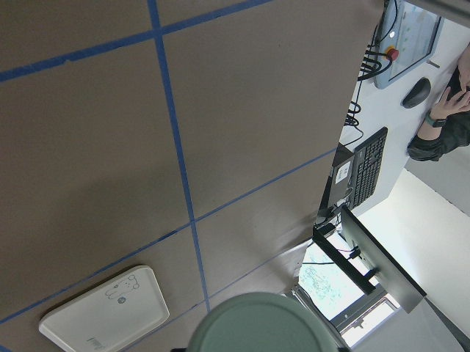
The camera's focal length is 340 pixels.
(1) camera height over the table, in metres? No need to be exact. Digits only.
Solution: 0.37
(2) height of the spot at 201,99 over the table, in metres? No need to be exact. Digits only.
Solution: 0.00
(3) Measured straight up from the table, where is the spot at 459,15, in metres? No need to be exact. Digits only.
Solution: 0.15
